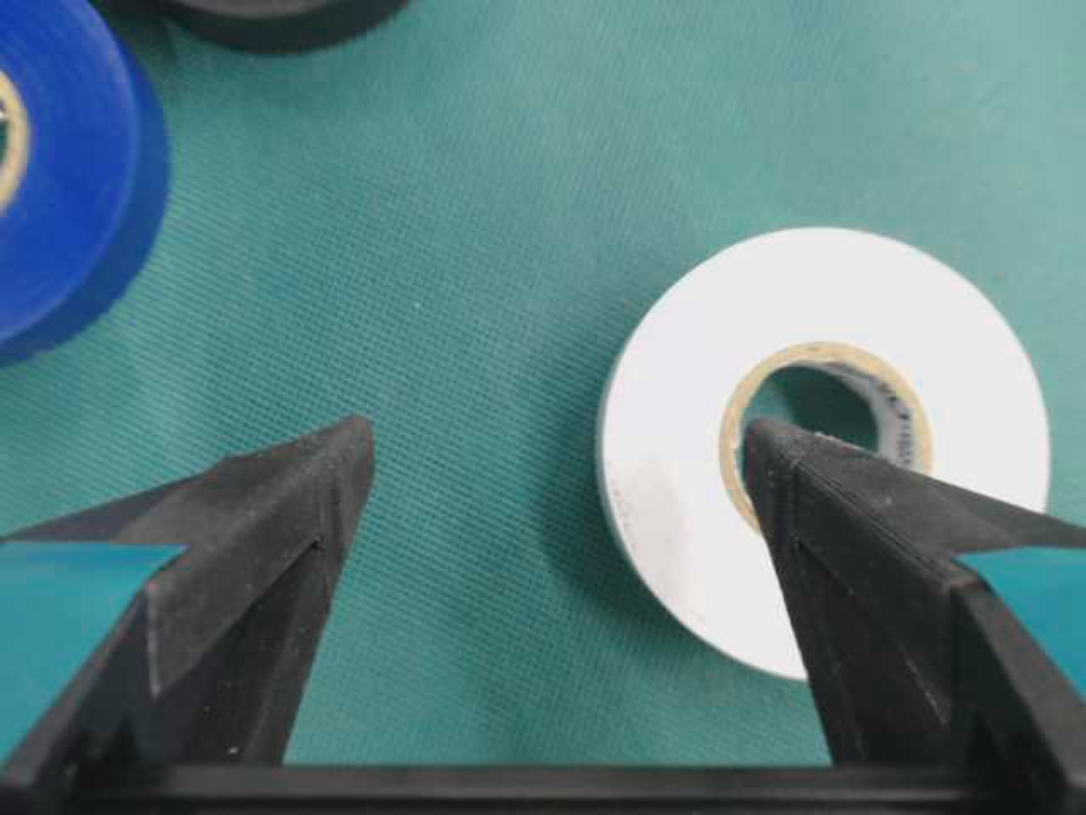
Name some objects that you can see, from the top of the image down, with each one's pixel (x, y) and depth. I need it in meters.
- blue tape roll: [83, 167], 0.187 m
- white tape roll: [952, 394], 0.170 m

